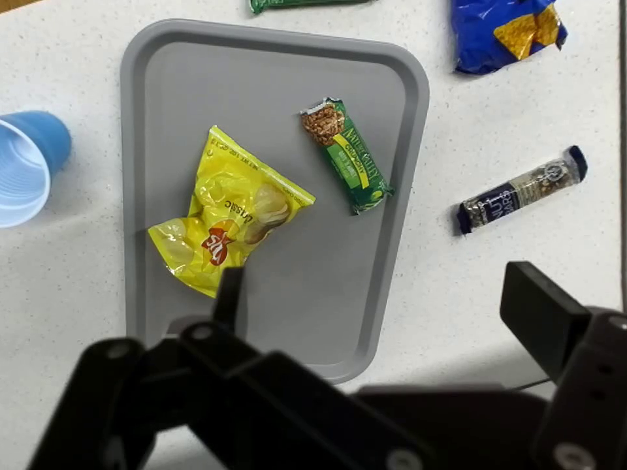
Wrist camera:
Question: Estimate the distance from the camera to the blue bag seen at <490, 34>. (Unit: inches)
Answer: It's roughly 17.6 inches from the lens.

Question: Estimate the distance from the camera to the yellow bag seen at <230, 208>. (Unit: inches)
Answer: It's roughly 18.4 inches from the lens.

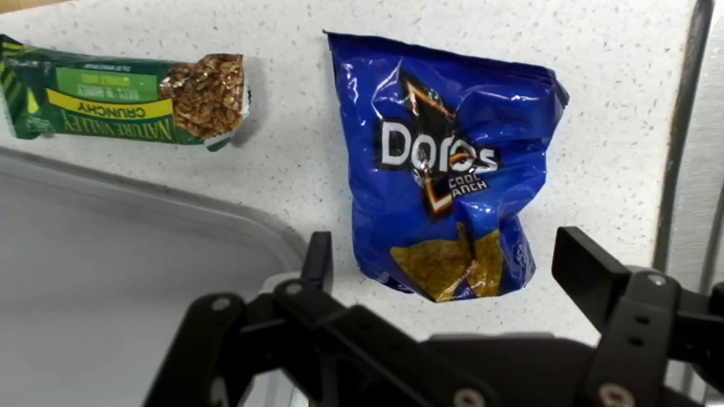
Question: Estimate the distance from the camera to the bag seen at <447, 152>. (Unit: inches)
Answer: It's roughly 7.4 inches from the lens.

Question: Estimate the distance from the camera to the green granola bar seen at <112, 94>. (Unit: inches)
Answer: It's roughly 8.3 inches from the lens.

